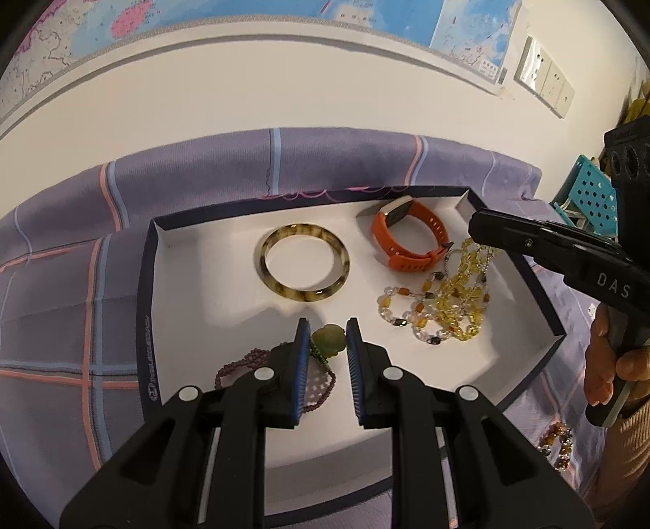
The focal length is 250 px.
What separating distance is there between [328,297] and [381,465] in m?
0.11

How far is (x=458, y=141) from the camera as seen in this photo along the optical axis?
0.948 feet

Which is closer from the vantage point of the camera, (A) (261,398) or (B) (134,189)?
(A) (261,398)

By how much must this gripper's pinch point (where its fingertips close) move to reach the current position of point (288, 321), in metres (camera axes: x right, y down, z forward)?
(-0.023, 0.000, 0.016)

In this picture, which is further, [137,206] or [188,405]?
[137,206]

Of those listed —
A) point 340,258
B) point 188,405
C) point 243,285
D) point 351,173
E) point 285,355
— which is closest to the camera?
point 188,405

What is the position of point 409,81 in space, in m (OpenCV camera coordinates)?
(0.089, -0.194, 0.205)

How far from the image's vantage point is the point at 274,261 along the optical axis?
169mm

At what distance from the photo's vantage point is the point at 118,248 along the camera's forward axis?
0.489 ft

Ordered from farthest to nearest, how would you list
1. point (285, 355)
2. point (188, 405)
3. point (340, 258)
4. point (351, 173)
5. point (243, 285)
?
point (351, 173), point (340, 258), point (243, 285), point (285, 355), point (188, 405)

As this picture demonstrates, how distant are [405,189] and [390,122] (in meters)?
0.10

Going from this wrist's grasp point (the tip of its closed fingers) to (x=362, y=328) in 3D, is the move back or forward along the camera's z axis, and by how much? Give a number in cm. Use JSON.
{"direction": "forward", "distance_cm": 2.2}

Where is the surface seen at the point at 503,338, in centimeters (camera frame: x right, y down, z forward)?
(14.7, 6.3, 16.3)

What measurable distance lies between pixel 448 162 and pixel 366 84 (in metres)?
0.15

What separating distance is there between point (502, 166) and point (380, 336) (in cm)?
38.1

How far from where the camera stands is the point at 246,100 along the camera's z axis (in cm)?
17.9

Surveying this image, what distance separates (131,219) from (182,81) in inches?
5.48

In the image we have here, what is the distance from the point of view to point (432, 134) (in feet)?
0.89

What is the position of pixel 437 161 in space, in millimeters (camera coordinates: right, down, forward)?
(141, -129, 278)

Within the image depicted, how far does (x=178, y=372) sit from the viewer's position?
0.11 meters

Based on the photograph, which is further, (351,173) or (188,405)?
(351,173)

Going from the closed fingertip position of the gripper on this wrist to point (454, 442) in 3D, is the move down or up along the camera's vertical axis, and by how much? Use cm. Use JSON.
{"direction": "down", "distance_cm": 2.0}

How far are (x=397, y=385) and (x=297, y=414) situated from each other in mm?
33

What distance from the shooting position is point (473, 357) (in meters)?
0.15

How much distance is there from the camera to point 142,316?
4.18 inches

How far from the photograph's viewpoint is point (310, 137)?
21.8 cm

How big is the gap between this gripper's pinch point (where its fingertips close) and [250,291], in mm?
55
